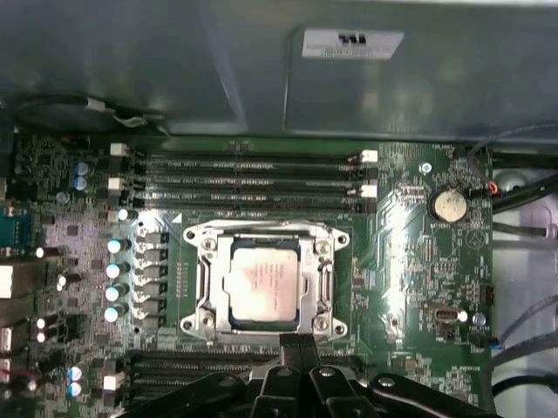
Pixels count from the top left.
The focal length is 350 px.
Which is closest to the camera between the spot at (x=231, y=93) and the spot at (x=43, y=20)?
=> Should be the spot at (x=43, y=20).
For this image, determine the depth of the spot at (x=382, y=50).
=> Depth: 11.3 centimeters.
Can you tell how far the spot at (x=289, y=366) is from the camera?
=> 12.4 centimeters or so.
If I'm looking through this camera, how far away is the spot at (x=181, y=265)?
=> It's 21.5 centimeters away.
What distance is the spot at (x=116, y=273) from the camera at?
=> 20.6 centimeters, roughly.
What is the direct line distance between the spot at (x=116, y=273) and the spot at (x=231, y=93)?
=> Approximately 12.8 centimeters.
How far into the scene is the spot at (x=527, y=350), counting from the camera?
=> About 17.6 centimeters from the camera.
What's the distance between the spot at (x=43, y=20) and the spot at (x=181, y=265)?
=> My estimate is 14.3 centimeters.
